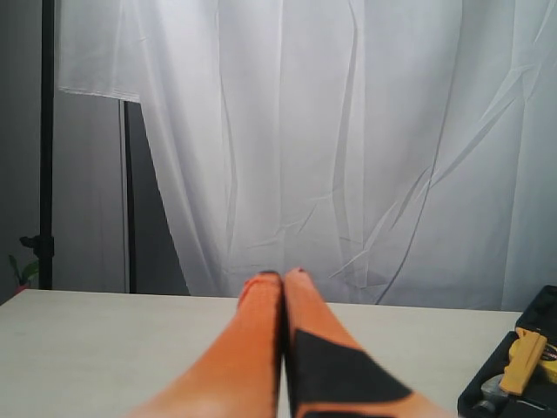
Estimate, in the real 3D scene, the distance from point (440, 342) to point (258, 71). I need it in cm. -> 46.4 centimeters.
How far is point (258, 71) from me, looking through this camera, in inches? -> 26.4 inches.
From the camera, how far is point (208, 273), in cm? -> 76.7 centimeters.
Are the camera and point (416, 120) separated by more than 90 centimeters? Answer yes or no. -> No.
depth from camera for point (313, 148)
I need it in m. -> 0.688 meters.
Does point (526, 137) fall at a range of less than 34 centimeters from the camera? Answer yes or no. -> No.
